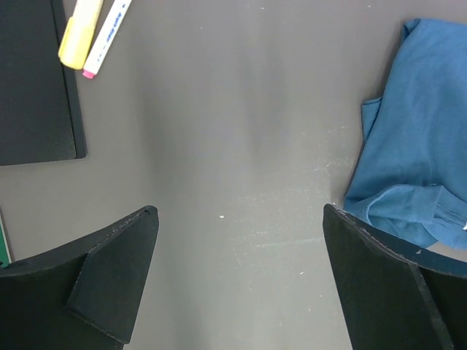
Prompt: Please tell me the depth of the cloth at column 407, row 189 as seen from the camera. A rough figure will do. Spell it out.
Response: eleven inches

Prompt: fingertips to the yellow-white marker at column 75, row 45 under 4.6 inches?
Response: no

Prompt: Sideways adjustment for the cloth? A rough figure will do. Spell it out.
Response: right by seven inches

